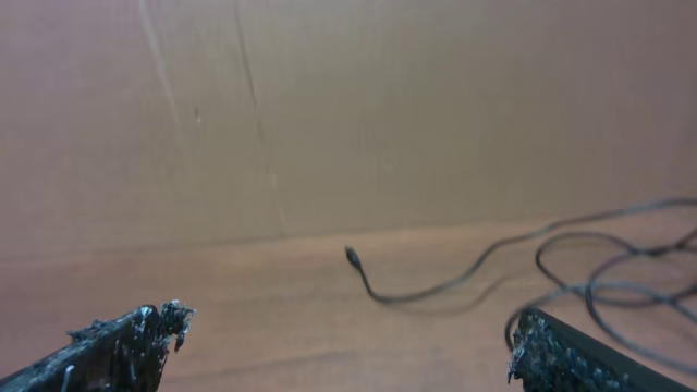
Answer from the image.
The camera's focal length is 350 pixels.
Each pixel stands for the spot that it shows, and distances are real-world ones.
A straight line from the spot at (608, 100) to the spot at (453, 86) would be 8 inches long.
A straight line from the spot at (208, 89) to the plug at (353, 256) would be 13 inches long.
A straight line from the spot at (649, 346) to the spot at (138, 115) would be 28 inches long.
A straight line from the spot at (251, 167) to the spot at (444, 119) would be 12 inches long.
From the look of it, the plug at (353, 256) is 21 inches from the camera.
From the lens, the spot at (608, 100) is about 19 inches away.
